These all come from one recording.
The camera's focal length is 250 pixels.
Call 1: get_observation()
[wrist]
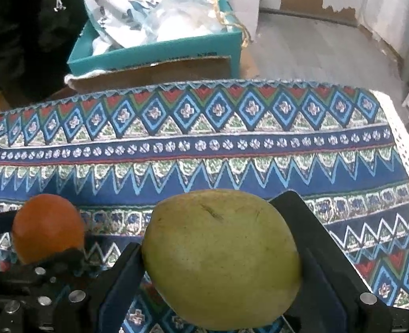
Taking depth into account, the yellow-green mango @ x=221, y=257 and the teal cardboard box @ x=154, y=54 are 43.0 cm apart.
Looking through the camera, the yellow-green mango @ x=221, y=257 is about 8.8 cm away.
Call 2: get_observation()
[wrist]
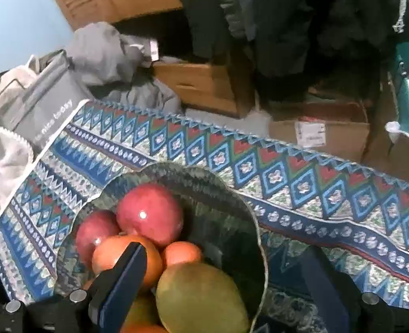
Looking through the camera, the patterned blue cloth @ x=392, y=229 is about 17.2 cm away.
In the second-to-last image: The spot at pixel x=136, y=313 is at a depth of 17.1 cm.
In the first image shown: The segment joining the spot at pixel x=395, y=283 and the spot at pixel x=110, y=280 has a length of 22.2 cm.
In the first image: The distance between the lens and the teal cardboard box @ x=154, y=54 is 42.5 cm.
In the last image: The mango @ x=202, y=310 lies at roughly 14.2 cm from the camera.
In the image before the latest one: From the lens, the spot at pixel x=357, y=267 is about 16.9 cm away.
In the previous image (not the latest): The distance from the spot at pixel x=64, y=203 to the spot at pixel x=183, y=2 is 43.2 cm.
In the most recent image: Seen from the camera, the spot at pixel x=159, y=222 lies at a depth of 22.7 cm.
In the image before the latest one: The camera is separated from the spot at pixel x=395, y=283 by 14.9 cm.
